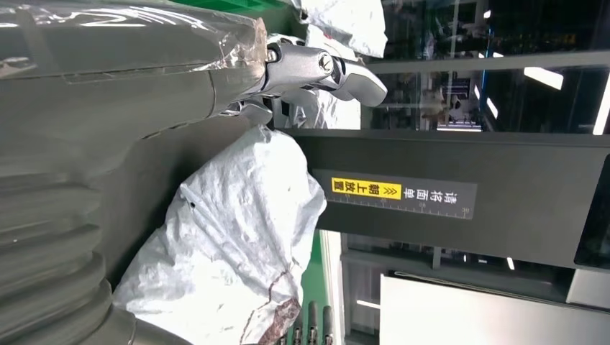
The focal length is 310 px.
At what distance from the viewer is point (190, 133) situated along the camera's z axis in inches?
12.39
